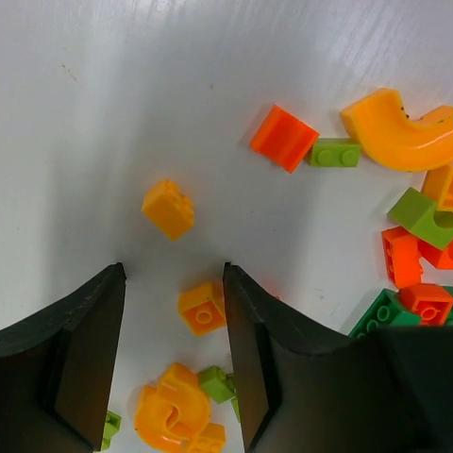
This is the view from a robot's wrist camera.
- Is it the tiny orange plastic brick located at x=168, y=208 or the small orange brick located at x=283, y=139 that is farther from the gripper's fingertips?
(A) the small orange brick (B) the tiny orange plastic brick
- (A)
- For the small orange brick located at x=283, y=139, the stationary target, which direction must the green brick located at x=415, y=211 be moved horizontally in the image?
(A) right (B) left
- (B)
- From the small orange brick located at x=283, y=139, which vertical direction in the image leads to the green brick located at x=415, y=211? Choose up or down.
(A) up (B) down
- (B)
